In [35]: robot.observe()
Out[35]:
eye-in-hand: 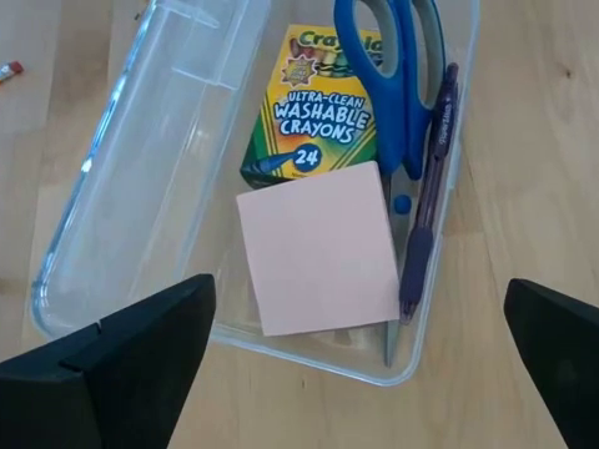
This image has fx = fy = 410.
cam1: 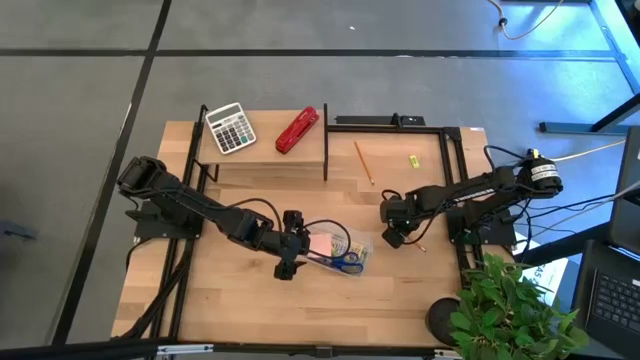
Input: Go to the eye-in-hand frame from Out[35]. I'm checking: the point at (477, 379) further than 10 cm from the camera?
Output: Yes.
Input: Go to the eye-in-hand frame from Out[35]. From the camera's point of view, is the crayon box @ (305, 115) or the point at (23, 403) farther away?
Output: The crayon box @ (305, 115).
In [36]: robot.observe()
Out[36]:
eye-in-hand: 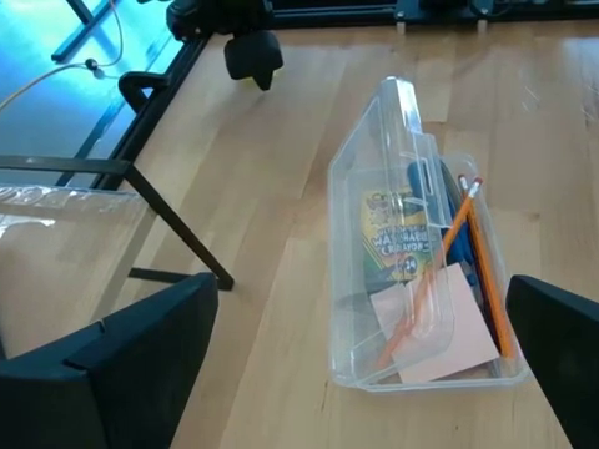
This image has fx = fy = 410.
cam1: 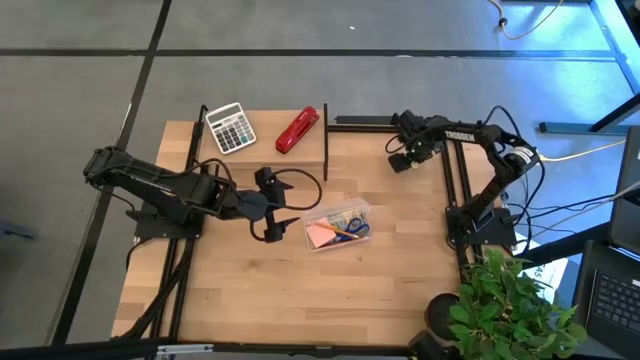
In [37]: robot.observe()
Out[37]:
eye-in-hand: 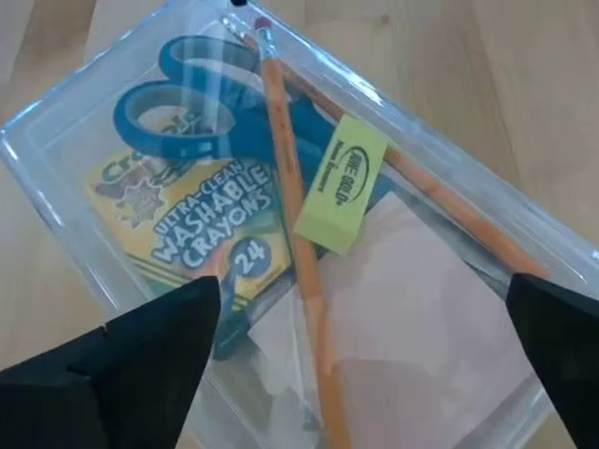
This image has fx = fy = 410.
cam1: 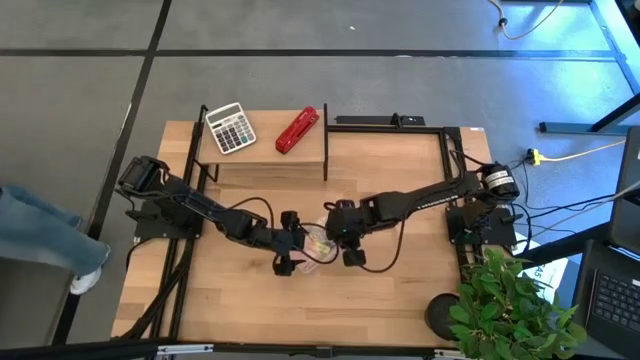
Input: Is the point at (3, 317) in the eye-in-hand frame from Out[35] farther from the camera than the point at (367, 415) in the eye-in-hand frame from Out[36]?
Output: No.
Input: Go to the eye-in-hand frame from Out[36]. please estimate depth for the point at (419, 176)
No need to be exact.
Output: About 24 cm.
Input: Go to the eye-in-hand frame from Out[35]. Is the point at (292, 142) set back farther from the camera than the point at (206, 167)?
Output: No.
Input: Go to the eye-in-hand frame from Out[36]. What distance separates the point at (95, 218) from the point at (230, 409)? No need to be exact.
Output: About 19 cm.
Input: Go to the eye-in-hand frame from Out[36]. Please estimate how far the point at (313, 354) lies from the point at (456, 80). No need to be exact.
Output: About 37 cm.
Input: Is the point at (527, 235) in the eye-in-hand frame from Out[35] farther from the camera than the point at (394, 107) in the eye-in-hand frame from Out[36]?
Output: No.
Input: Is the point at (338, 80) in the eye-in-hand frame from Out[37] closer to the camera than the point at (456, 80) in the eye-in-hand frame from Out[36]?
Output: Yes.
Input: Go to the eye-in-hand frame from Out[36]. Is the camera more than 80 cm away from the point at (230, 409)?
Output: No.
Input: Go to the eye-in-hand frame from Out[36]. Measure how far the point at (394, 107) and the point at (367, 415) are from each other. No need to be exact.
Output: About 23 cm.
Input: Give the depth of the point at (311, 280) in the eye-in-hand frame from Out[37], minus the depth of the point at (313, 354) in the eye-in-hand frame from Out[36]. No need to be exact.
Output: -19 cm.
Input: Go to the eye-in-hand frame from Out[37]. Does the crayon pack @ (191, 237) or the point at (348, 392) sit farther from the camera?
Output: The crayon pack @ (191, 237).
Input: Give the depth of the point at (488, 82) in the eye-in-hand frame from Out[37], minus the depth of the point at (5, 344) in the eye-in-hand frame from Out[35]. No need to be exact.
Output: -8 cm.
